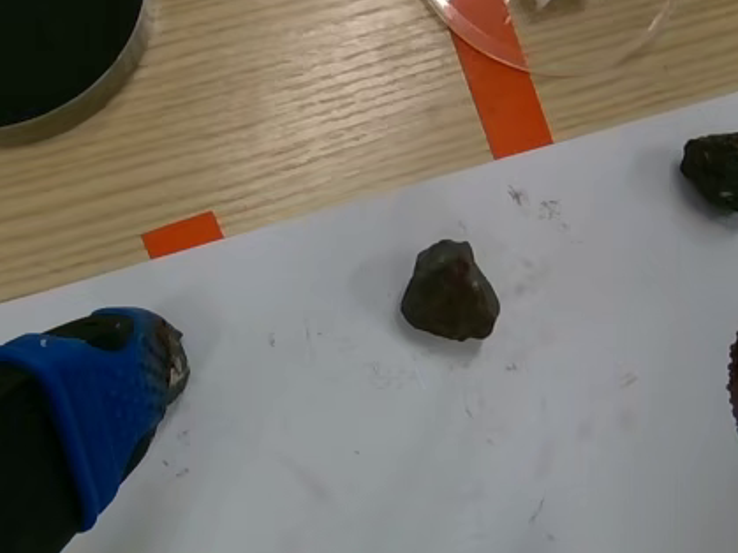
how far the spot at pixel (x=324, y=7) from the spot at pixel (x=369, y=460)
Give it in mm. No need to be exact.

131 mm

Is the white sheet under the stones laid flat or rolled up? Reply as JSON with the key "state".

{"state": "flat"}

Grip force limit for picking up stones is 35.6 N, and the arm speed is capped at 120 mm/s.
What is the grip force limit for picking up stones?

35.6 N

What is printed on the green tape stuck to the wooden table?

The tape is orange, with no visible print.

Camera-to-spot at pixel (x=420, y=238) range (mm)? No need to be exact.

199 mm

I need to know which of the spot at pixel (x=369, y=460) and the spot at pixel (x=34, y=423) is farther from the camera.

The spot at pixel (x=369, y=460)

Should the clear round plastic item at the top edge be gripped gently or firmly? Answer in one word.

Gently

